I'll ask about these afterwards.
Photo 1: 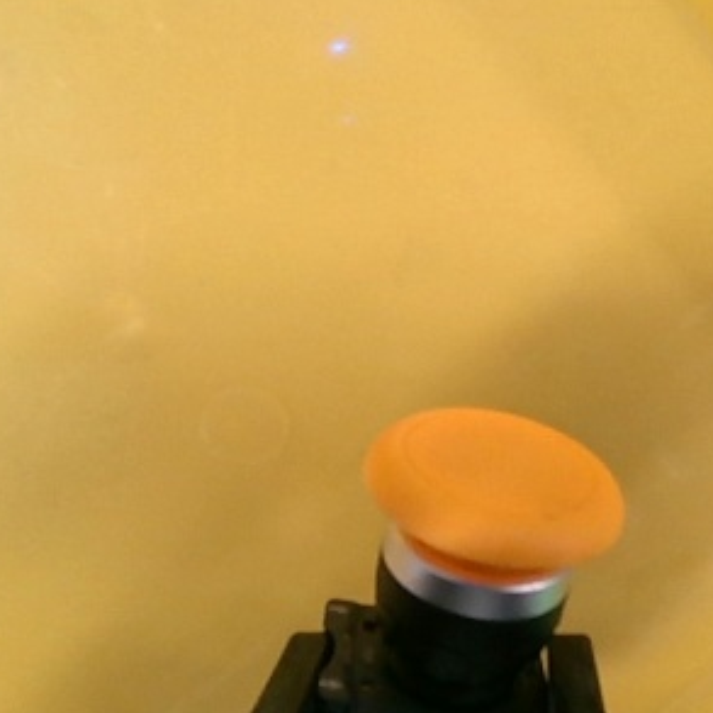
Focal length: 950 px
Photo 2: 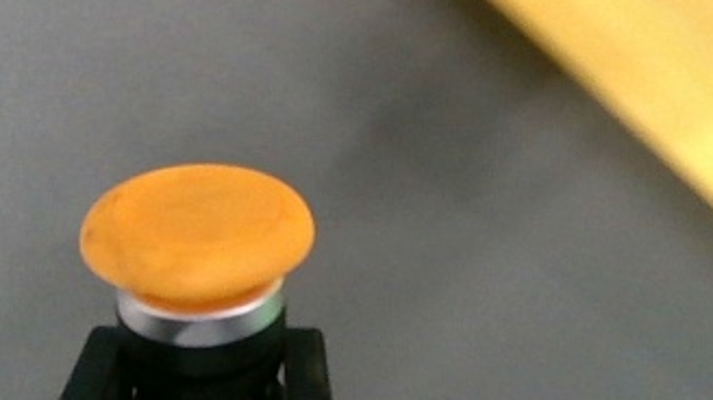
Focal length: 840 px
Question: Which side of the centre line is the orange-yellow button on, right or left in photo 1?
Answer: Right.

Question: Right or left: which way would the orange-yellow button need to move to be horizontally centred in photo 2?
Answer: Right.

